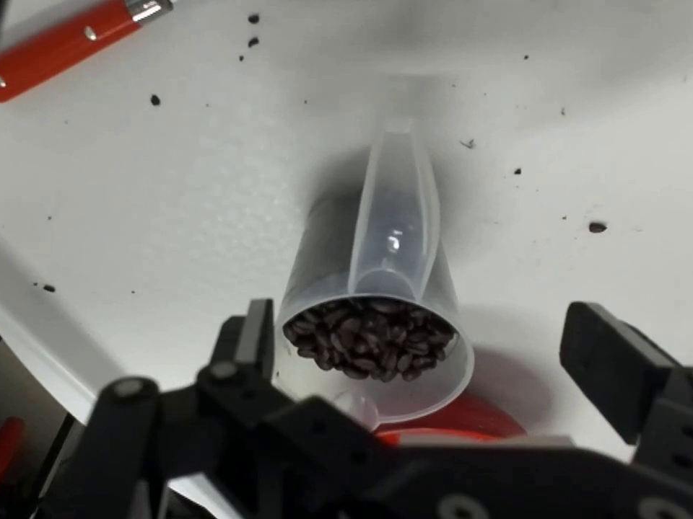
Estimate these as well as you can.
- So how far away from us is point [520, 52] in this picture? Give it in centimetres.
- 22.1 cm.
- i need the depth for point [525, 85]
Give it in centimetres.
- 23.0 cm.
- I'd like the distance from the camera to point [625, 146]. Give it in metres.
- 0.247 m.
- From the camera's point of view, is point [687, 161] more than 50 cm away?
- No.
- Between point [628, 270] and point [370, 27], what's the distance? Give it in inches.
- 7.4 in.
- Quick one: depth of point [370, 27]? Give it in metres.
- 0.216 m.
